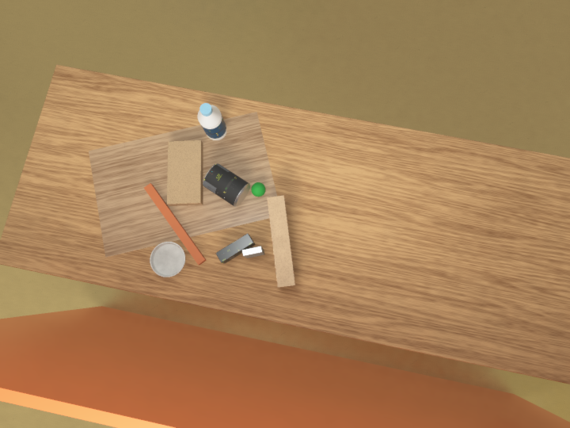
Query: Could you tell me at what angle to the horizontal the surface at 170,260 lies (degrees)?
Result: 0 degrees
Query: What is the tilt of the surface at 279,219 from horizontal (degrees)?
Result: 0 degrees
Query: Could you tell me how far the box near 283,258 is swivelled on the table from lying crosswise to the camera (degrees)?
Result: 83 degrees
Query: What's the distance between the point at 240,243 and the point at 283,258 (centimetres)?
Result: 13 cm
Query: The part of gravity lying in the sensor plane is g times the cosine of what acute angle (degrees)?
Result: 80 degrees
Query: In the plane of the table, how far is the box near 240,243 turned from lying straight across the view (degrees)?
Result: 32 degrees
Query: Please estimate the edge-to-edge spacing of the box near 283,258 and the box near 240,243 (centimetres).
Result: 5 cm
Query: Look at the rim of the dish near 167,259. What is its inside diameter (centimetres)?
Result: 9 cm
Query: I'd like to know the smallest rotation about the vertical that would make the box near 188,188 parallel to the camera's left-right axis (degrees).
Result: 88 degrees
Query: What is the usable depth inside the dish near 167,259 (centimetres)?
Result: 1 cm
